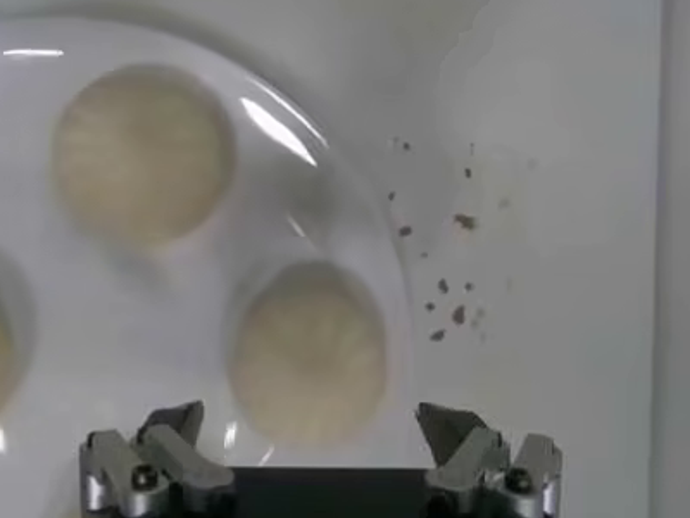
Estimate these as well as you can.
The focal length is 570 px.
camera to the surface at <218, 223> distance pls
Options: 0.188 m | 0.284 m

0.284 m

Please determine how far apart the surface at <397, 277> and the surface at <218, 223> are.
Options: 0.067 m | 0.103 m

0.103 m

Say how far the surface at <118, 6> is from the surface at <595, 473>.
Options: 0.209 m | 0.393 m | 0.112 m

0.393 m

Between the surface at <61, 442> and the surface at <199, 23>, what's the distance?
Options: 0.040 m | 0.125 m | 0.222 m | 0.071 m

0.222 m

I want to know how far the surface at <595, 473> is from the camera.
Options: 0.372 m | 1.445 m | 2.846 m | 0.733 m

0.372 m

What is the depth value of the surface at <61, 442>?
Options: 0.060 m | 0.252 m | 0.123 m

0.252 m

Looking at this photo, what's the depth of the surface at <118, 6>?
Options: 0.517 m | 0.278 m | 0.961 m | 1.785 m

0.278 m

